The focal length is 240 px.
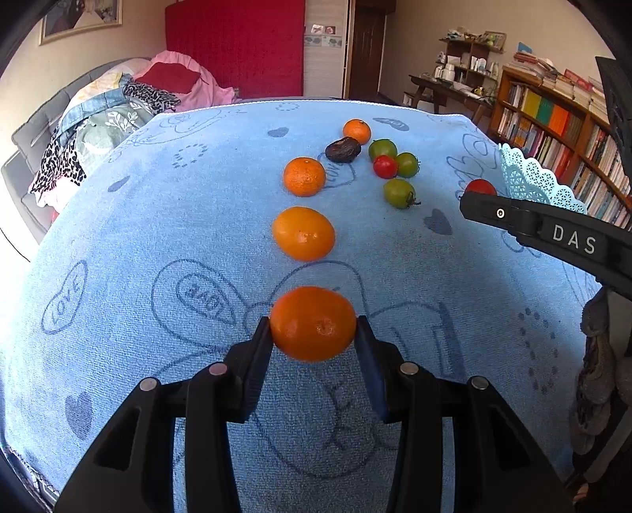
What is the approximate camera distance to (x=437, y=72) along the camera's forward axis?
1588mm

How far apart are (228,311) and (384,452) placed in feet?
0.423

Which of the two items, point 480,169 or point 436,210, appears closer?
point 436,210

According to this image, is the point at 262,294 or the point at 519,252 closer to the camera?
the point at 262,294

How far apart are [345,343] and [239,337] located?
67 mm

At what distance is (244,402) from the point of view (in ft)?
0.212

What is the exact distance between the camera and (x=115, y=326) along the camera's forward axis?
0.126m

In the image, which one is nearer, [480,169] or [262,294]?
[262,294]

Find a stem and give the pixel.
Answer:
(410,197)

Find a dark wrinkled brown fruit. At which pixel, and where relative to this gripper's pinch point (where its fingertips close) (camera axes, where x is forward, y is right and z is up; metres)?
(343, 148), offset (0.124, 0.034, 0.162)

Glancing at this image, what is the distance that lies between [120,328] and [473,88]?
2452 mm

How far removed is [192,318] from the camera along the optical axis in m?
0.142

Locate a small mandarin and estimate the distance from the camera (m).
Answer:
(358, 131), 0.290 m

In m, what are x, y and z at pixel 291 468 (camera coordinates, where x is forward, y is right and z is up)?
(0.091, -0.011, -0.108)

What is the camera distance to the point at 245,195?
222mm

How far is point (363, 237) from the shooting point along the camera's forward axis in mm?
195

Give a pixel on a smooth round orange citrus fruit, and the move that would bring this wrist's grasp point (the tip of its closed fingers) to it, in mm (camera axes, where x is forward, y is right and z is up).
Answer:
(313, 322), offset (-26, 0, 7)

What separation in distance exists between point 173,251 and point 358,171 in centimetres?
20.7

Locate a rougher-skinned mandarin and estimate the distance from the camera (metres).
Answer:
(303, 176), 0.205 metres

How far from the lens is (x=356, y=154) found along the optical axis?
0.260m

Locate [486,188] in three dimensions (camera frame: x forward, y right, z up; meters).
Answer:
(0.134, 0.121, 0.051)

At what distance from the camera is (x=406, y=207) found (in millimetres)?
216

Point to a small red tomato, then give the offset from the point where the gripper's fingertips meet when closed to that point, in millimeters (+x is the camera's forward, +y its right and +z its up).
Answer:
[384,165], offset (111, 77, 137)
